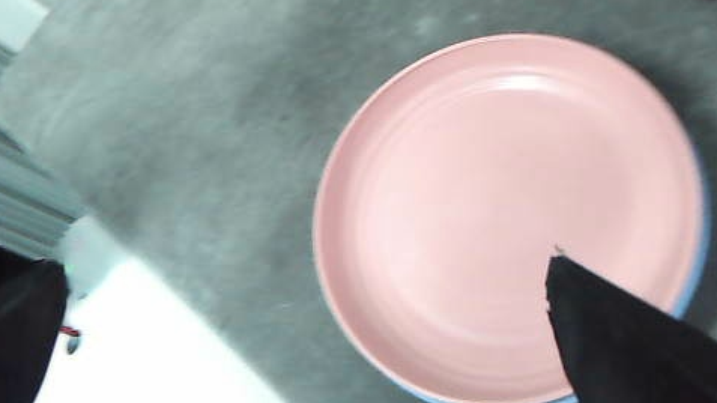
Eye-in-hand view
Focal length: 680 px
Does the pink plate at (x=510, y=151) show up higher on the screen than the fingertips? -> Yes.
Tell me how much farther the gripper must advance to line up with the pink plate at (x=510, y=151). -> 25.0 centimetres more.
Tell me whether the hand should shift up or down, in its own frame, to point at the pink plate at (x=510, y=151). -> For pointing at the pink plate at (x=510, y=151), the required vertical shift in the gripper's frame is down.
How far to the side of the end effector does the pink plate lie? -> Roughly 11.6 centimetres to the right for the pink plate.
